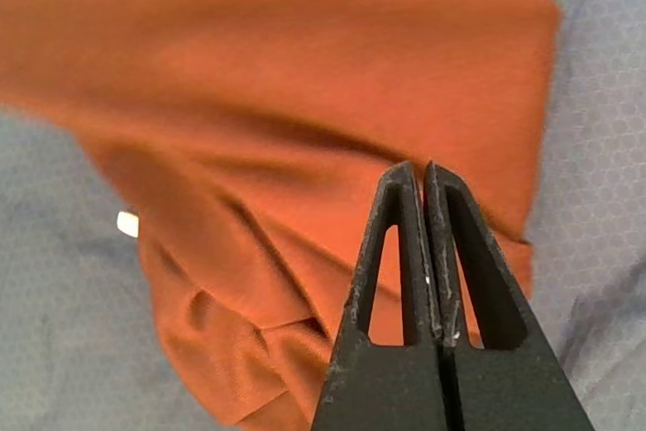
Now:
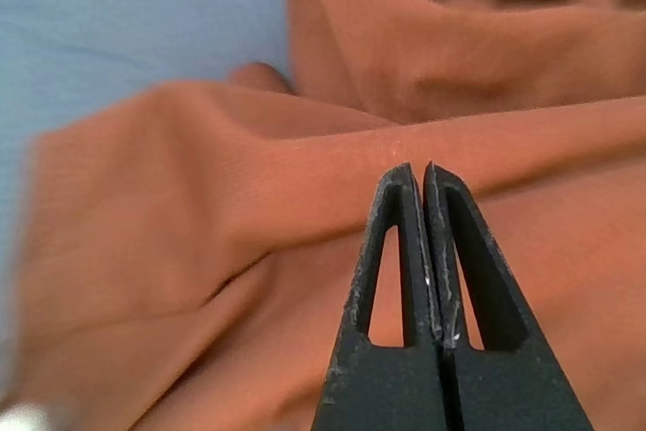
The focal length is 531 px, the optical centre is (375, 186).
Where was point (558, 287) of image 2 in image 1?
hidden
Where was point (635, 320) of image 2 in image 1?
hidden
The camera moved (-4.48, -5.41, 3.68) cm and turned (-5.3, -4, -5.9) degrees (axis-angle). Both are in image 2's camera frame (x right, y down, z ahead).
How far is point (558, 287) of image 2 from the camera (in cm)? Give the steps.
In image 1: hidden, so can't triangulate
Depth ≈ 21.4 cm
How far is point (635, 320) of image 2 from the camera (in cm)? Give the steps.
In image 1: hidden, so can't triangulate
Depth ≈ 21.3 cm
